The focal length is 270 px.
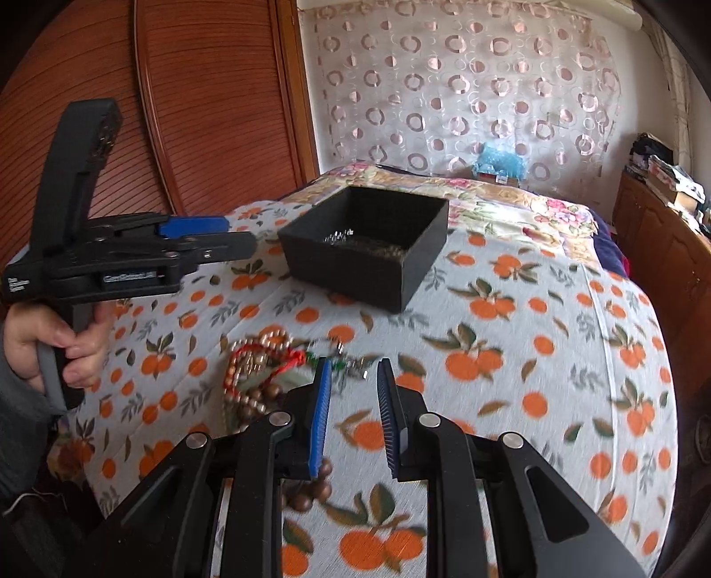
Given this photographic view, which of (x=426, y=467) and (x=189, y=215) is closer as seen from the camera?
(x=426, y=467)

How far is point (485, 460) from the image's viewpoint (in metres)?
0.063

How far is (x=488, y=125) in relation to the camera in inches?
57.30

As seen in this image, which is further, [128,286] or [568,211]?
[568,211]

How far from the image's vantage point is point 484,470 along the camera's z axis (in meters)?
0.062

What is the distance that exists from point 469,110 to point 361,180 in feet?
3.471

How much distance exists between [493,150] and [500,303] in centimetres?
191.4

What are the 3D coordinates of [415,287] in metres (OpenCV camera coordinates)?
(0.054, -0.011, 0.238)

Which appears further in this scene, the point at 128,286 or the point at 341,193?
the point at 341,193

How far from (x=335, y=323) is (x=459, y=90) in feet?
6.524

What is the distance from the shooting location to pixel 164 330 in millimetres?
245

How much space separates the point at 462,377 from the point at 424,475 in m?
0.125

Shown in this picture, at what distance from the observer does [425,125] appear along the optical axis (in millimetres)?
1654

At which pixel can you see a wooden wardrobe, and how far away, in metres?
(178, 111), 0.625 metres

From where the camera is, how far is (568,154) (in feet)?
4.017

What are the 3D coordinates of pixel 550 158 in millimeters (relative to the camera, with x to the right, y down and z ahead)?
(1352, -975, 1330)

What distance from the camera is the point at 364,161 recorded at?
2.067m

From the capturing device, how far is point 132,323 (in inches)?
10.25
